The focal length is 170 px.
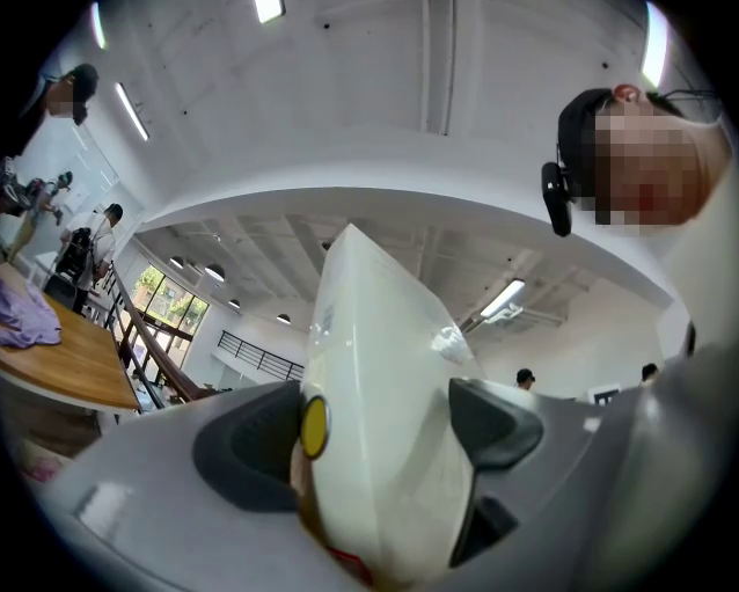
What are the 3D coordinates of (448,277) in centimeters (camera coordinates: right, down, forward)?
(160.6, -37.6, 335.3)

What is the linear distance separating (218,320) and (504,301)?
10565mm

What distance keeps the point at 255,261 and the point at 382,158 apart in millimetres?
5780

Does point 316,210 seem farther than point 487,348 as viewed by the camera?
No

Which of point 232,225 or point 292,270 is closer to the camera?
point 232,225

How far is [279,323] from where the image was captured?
275.64 inches

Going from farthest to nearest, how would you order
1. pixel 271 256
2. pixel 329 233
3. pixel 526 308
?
pixel 271 256
pixel 329 233
pixel 526 308

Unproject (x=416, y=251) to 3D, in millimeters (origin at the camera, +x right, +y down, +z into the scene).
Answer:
(836, -787, 3012)

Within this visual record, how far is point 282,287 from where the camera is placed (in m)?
6.589

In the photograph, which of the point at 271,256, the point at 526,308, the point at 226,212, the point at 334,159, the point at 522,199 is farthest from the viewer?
the point at 271,256

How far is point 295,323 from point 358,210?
22.590 feet

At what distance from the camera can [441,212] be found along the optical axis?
2.773 feet

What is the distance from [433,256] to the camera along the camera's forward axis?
288.2 centimetres

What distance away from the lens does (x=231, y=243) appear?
14.801 ft

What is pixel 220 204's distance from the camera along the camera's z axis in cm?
122.4

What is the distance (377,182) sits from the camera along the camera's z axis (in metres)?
0.852

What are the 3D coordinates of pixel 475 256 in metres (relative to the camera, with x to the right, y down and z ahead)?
(1.815, -0.677, 2.695)

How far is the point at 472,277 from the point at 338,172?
3129 mm

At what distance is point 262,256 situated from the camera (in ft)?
15.805

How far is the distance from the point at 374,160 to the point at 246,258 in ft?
19.323

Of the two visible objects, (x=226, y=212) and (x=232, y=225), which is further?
(x=232, y=225)

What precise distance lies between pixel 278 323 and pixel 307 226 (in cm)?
507.8

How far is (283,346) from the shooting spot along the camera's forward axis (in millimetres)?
6560
